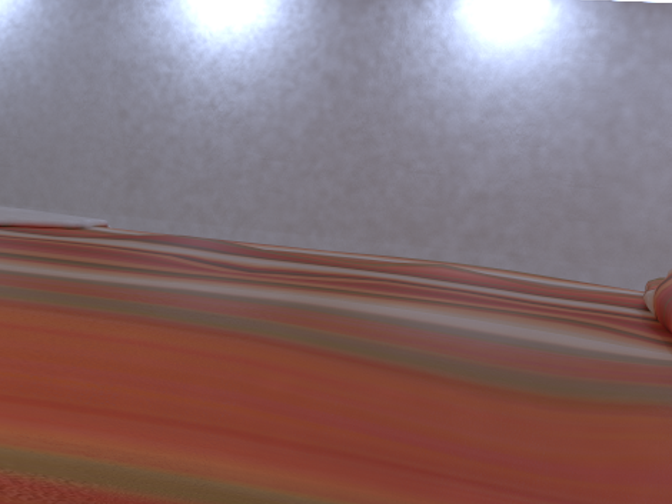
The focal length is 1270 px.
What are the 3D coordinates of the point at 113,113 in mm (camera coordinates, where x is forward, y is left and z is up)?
(4374, 777, 484)

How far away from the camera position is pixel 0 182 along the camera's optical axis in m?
4.47

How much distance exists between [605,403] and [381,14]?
3.18 m

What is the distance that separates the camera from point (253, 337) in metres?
1.19

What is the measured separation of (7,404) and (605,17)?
10.6ft

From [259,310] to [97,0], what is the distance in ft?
10.9

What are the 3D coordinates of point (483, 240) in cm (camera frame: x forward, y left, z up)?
(411, -47, 4)

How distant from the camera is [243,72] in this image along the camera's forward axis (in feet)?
14.0

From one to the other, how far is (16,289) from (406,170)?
9.61 ft

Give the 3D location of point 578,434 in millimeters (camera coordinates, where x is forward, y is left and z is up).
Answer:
(1095, -203, -154)

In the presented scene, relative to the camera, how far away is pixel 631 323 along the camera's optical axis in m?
1.73

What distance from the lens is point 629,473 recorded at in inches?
41.7

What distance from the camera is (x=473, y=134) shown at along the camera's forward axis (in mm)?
4111

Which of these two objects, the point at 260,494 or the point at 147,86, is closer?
the point at 260,494

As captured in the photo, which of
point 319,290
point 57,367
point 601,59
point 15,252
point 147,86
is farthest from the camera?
point 147,86

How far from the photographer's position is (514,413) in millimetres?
1119

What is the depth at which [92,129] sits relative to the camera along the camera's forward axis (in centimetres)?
439

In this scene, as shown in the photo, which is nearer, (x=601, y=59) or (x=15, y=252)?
(x=15, y=252)

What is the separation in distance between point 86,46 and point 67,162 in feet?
1.36

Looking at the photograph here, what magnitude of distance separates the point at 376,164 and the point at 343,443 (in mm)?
3124

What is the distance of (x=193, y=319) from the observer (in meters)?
1.23

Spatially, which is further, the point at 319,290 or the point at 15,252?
the point at 15,252

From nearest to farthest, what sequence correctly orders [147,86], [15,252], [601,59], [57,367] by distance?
[57,367], [15,252], [601,59], [147,86]
